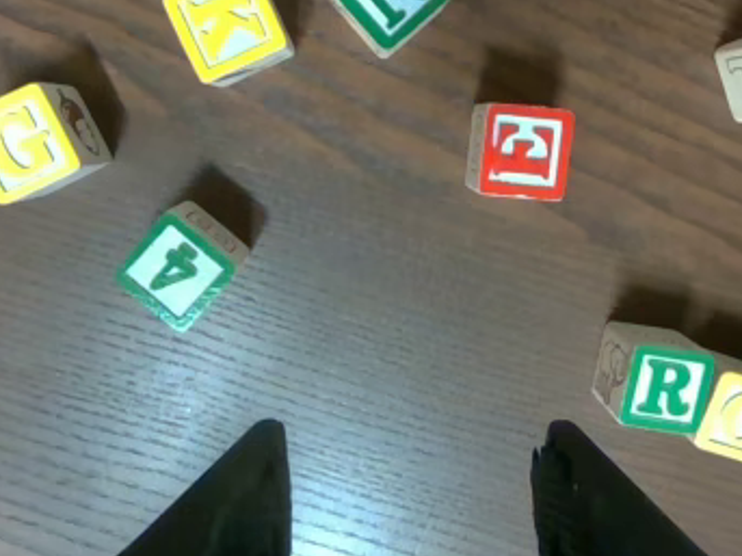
Sideways adjustment for the small green-lettered wooden cube at column 182, row 265 (cm)? Format: JSON Positive means right.
Answer: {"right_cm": -7.2}
Identify whether the yellow-faced cube at column 236, row 42 is left or right of the gripper in the image. Format: JSON
Answer: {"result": "left"}
What's the distance from my viewpoint to the yellow-faced cube at column 236, row 42 (cm)? Format: JSON
Answer: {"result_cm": 22.0}
